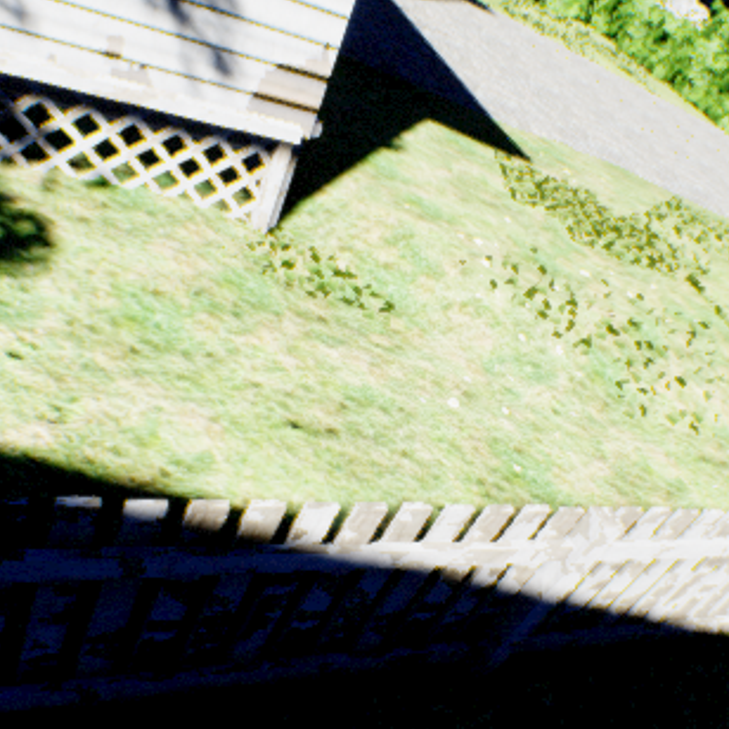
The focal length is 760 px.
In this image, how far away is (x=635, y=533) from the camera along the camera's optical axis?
3.41 metres

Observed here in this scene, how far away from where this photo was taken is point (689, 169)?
16.1m

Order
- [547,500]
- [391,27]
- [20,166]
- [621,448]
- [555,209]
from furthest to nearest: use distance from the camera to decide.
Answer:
[391,27], [555,209], [621,448], [20,166], [547,500]

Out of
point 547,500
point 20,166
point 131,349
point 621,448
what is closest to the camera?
point 131,349

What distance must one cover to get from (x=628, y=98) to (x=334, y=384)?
18.1 meters

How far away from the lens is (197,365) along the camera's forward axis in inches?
193

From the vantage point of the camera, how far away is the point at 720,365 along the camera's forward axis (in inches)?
302

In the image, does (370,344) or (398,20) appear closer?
(370,344)

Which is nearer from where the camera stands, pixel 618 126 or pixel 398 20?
pixel 398 20

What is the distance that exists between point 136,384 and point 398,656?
223cm

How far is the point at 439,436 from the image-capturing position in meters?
5.25

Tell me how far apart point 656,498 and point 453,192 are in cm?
396

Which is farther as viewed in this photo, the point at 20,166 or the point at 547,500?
the point at 20,166

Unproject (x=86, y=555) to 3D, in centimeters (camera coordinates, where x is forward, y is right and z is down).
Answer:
(237, -83, 58)

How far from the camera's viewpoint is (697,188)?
14752 mm

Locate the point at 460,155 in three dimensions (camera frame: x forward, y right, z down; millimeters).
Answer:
(9092, 1181, -2503)

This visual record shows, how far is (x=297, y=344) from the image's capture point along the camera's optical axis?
17.8ft

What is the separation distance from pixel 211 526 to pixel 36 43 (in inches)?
158

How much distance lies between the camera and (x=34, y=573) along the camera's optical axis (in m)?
2.34

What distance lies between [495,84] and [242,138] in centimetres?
842

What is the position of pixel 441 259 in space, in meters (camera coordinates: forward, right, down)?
(6.83, 0.72, -0.94)

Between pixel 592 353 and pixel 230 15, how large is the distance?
4059 mm

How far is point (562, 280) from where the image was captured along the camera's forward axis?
24.5 feet
